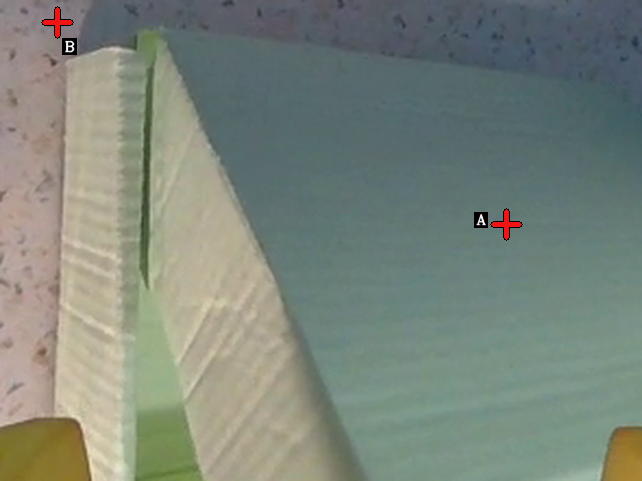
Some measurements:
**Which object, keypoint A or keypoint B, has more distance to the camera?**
That's keypoint B.

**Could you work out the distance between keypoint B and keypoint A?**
10.9 centimetres or so.

